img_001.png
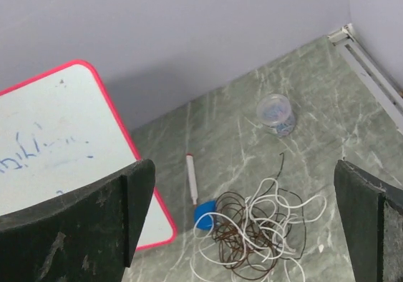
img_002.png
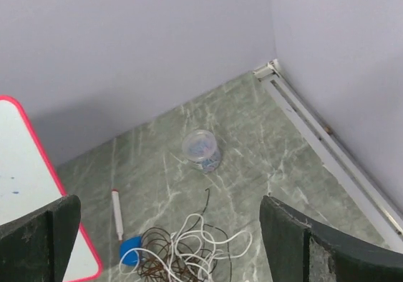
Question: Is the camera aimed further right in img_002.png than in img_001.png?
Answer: yes

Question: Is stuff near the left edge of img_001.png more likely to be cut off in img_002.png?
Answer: yes

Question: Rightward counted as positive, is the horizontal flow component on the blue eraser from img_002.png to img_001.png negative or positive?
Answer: positive

